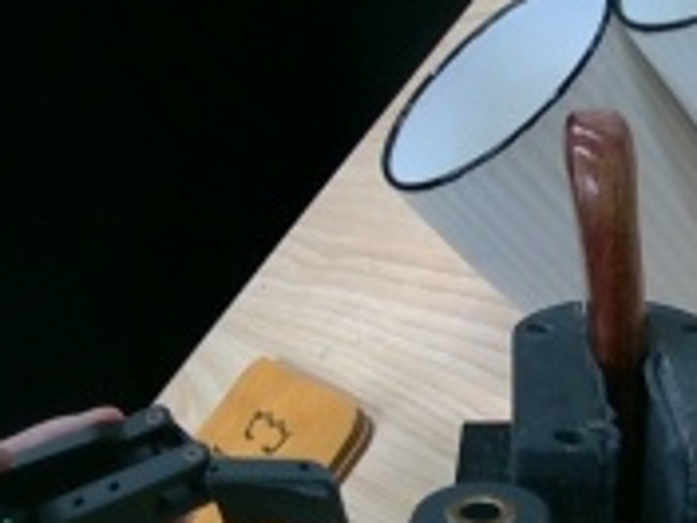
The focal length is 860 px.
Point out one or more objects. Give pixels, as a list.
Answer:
- dark reddish-brown wooden spoon [607,235]

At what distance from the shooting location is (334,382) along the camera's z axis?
420mm

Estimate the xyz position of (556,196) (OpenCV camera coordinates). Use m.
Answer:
(0.056, -0.018, 0.226)

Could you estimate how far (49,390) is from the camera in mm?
1372

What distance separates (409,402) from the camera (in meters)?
0.360

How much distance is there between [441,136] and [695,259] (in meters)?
0.095

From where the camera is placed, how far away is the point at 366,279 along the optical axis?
470 mm

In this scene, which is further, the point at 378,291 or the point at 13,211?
the point at 13,211

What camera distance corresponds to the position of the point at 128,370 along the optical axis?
1414 millimetres

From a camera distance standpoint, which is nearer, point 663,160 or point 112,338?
point 663,160

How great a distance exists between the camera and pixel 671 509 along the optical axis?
76mm

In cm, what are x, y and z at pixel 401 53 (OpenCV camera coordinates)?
(10.0, -36.2, 154.2)

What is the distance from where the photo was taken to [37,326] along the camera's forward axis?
1351 mm

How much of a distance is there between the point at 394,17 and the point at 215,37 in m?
0.310

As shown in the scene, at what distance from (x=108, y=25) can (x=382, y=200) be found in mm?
932

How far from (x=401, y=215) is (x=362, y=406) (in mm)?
137

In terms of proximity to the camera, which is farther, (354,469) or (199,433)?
(199,433)

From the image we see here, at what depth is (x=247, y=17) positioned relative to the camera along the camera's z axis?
141.3 centimetres
